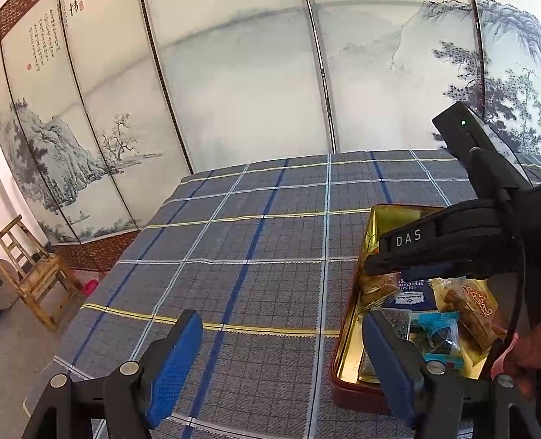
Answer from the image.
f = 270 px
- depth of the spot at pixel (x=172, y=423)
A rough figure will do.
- ~179 millimeters
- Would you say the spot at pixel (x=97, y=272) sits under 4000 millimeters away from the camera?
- yep
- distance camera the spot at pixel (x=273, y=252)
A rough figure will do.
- ~366 millimeters
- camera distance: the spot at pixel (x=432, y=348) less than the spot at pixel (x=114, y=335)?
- yep
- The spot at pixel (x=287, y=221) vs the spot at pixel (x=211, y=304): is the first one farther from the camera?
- yep
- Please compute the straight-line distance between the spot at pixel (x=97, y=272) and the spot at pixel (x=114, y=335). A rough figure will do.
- ~1548 millimeters
